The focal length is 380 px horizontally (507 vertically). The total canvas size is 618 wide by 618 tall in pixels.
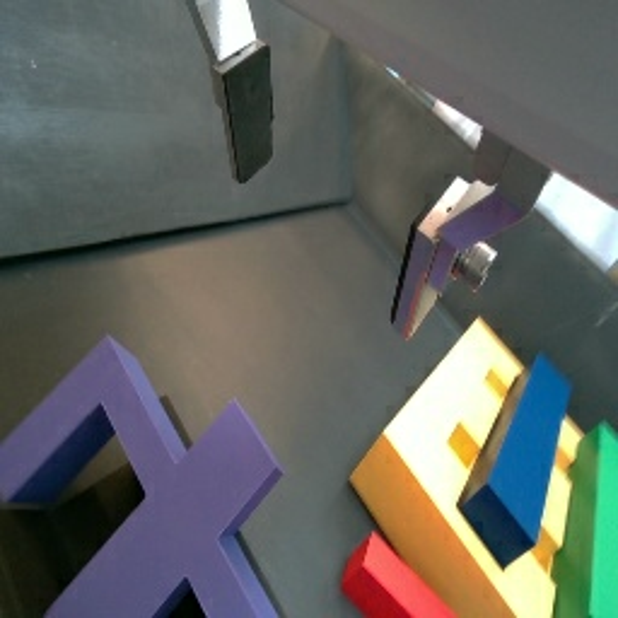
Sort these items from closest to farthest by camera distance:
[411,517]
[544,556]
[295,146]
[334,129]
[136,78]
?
[411,517] → [544,556] → [136,78] → [295,146] → [334,129]

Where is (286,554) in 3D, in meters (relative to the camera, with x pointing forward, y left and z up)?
(0.242, 0.010, -0.119)

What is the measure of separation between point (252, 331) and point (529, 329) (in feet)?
1.17

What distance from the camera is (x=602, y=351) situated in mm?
435

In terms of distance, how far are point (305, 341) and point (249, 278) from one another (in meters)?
0.07

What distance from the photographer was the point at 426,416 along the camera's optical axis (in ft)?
0.96

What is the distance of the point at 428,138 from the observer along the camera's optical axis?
51.7cm

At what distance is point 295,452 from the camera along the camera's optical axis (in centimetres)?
28.9

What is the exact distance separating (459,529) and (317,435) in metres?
0.12

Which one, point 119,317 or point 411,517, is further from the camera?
point 119,317

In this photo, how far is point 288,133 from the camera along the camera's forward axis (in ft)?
1.58

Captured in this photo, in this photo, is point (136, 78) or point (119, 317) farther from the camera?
point (136, 78)

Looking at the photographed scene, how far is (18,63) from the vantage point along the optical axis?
26.8cm

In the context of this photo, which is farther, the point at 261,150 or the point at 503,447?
the point at 503,447

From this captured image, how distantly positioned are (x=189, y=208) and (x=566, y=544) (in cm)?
38.1

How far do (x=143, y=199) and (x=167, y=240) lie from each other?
3.8 centimetres

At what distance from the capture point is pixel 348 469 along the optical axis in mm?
303

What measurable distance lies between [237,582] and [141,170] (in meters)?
0.28

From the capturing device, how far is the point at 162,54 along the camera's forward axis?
0.35 meters

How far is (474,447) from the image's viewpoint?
30.6 cm

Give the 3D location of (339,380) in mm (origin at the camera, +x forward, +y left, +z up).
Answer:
(357, -35, -51)

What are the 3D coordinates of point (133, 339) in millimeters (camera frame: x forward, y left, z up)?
(282, 126, -17)

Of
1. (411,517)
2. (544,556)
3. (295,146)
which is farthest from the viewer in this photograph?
(295,146)
